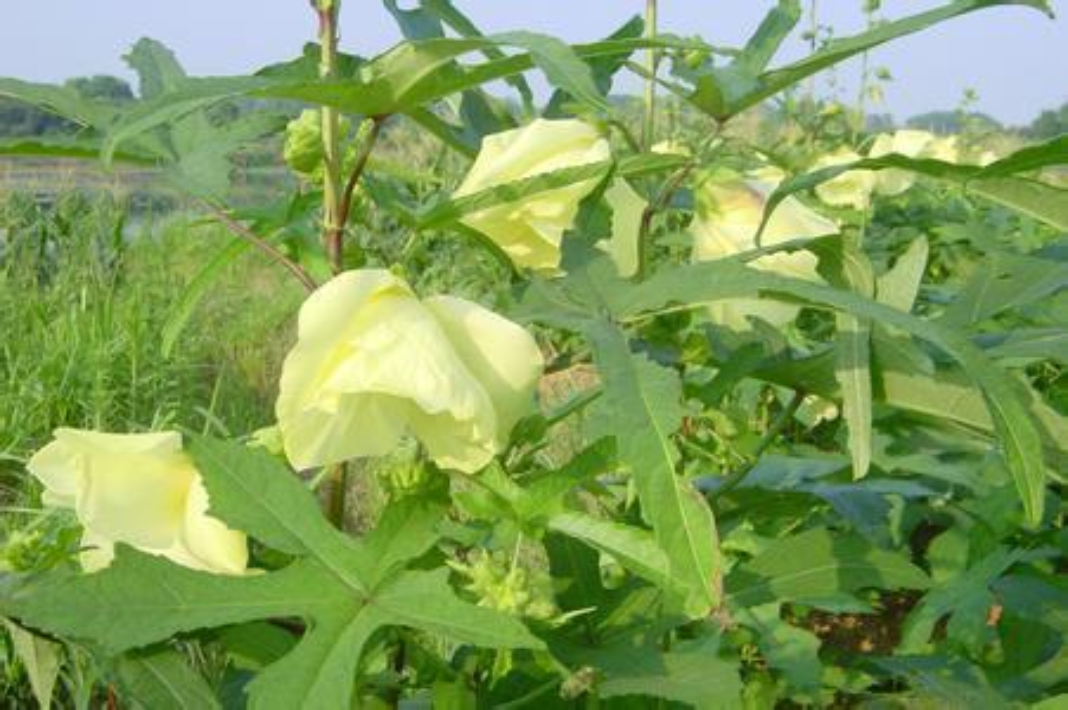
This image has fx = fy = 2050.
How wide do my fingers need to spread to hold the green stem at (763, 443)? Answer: 4 millimeters
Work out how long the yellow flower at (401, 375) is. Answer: 97 millimeters
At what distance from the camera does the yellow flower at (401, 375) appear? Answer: 757 millimeters
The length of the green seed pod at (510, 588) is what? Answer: 46 millimeters
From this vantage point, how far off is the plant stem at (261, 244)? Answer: 863 millimeters
